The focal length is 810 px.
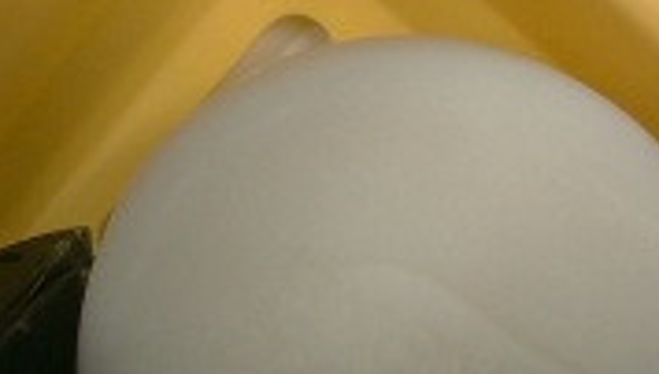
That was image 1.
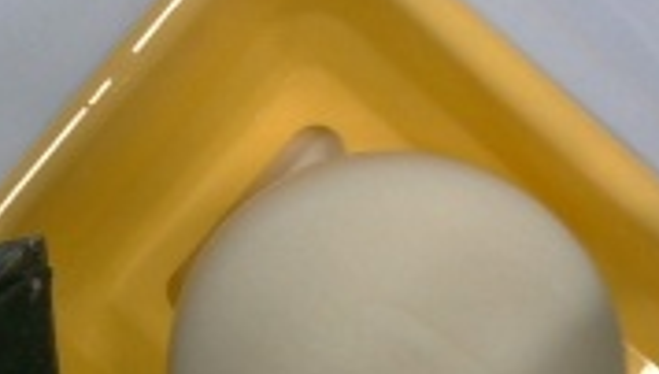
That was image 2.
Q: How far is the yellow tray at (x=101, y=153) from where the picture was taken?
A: Around 12.6 centimeters.
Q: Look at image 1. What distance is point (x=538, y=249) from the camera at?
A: Around 6.8 centimeters.
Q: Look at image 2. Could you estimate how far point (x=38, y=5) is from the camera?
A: Around 16.0 centimeters.
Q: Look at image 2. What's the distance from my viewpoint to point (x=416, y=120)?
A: Around 13.6 centimeters.
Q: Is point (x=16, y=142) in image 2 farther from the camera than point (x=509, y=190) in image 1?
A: Yes.
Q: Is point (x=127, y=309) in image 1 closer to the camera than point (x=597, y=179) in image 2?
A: Yes.
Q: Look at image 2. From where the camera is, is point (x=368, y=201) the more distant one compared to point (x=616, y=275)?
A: No.
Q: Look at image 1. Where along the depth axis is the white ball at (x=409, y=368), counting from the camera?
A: Around 6.8 centimeters.
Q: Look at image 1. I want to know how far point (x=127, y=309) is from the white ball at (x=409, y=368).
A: Around 2.7 centimeters.
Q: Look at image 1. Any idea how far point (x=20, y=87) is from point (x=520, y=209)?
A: Around 6.2 centimeters.
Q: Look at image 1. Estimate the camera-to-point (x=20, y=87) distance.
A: Around 9.7 centimeters.
